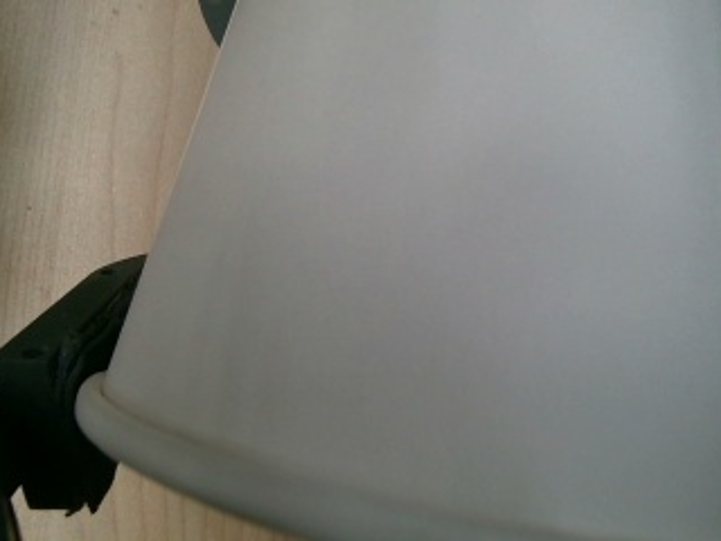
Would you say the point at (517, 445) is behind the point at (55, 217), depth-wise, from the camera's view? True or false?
False
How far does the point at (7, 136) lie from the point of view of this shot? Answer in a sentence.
The depth of the point at (7, 136) is 0.137 metres.
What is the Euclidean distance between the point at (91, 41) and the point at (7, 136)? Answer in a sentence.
The Euclidean distance from the point at (91, 41) to the point at (7, 136) measures 0.039 metres.
